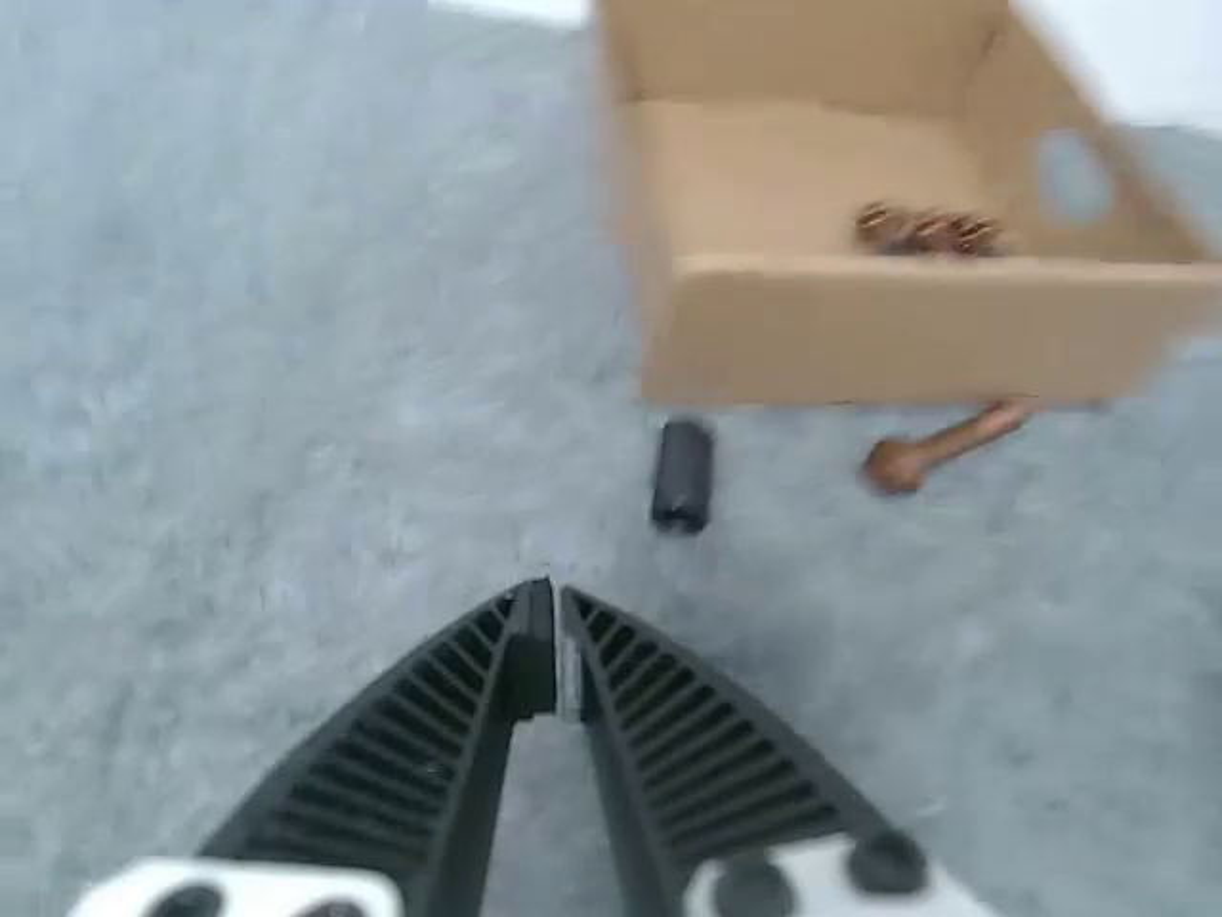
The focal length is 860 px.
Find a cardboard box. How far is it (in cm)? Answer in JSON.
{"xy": [766, 115], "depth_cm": 40.7}
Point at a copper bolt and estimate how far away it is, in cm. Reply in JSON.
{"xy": [898, 467], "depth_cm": 28.0}
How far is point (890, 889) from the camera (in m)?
0.073
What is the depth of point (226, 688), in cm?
22.2
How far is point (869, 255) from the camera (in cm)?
36.0
